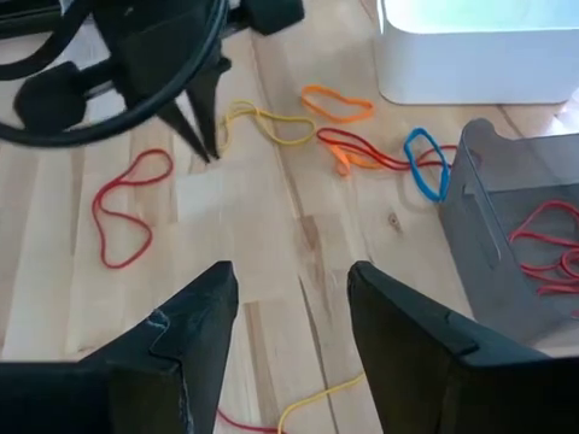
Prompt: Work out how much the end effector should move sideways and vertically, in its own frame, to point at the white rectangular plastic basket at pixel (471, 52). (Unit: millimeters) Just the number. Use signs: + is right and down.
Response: (+162, -67)

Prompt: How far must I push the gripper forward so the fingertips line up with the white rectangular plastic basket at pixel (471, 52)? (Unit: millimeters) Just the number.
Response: 252

